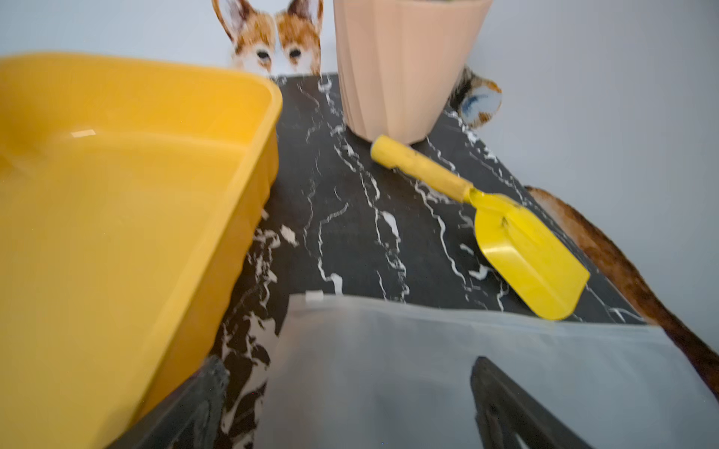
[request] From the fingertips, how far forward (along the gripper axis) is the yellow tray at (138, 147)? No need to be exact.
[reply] 18 centimetres
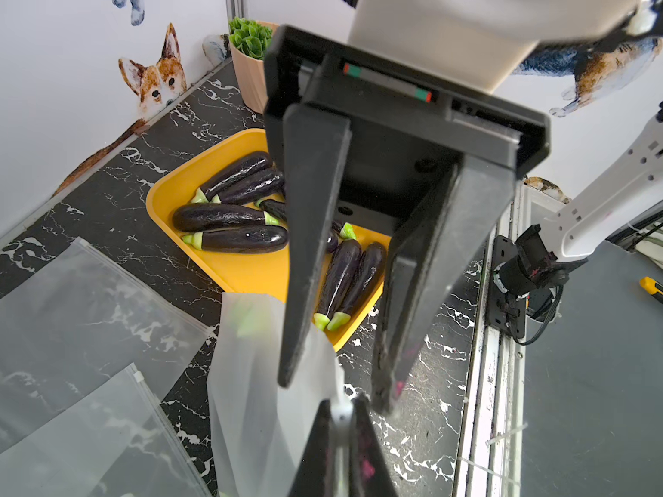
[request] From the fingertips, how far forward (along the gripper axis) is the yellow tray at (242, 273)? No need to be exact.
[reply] 33 centimetres
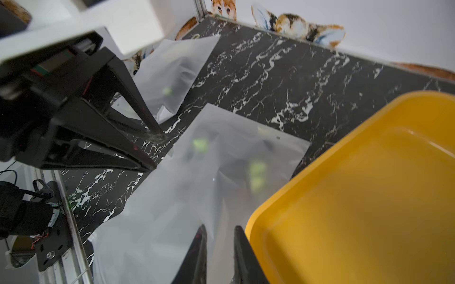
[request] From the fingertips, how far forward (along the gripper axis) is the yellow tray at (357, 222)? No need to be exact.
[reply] 10 centimetres
